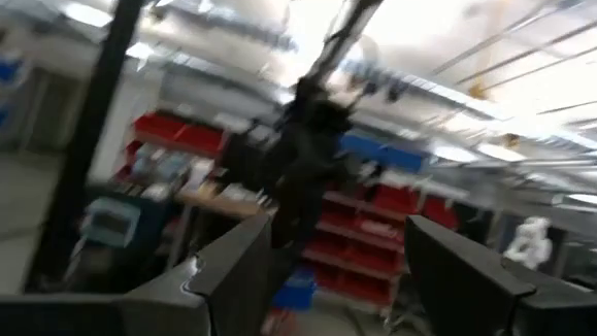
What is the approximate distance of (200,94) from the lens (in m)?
4.884

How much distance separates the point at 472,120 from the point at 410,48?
5.189ft

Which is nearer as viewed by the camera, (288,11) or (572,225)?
(288,11)

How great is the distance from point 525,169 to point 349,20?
405.2cm

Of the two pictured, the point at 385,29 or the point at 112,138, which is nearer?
the point at 385,29

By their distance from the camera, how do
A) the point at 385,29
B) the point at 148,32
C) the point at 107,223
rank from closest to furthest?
the point at 107,223 < the point at 385,29 < the point at 148,32

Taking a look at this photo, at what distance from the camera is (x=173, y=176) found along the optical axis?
98.36 inches

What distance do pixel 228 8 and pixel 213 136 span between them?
4.804 feet

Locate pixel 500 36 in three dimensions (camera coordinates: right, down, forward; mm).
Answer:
(1901, -1236, 3048)

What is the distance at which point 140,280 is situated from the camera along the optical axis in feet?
7.854

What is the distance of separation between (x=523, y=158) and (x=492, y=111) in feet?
3.657

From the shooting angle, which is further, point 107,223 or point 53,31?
point 53,31

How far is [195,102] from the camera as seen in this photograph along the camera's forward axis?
4903 millimetres

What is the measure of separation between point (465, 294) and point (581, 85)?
174.73 inches

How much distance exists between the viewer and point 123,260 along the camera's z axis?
7.935 ft

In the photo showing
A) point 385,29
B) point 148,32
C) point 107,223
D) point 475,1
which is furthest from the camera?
point 148,32

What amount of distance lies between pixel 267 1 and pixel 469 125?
3.127m

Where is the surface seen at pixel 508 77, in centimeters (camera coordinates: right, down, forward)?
(231.7, -99.3, 356.5)

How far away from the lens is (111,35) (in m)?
0.480

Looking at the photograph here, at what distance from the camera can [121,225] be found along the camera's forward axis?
229.3 centimetres

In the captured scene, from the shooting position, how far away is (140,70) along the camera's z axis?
4.890m

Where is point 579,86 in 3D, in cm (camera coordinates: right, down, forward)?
(293.3, -85.4, 334.3)

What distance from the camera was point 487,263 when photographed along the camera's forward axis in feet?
0.232
